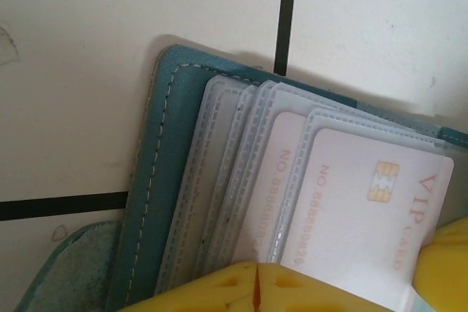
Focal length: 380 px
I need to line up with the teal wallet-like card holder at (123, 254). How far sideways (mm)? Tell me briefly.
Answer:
Something like 30 mm to the left.
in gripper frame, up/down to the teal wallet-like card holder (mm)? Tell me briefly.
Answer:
You need 13 mm up.
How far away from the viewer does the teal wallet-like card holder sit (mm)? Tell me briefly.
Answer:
83 mm, roughly.
